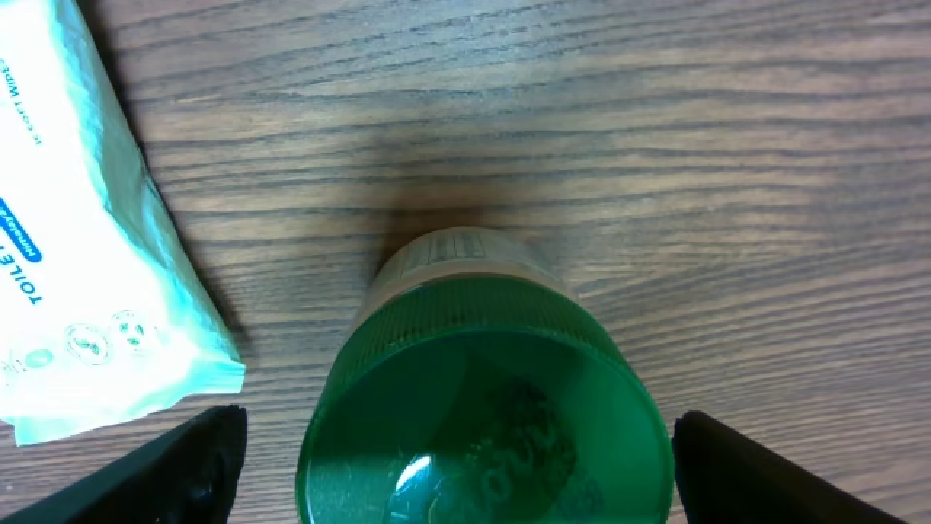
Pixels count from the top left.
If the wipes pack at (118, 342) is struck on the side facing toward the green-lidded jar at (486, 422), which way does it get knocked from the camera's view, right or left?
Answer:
Left.
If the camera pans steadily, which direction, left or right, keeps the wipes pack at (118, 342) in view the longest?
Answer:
Left.
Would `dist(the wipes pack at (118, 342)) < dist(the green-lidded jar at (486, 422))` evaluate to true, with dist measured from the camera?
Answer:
No.
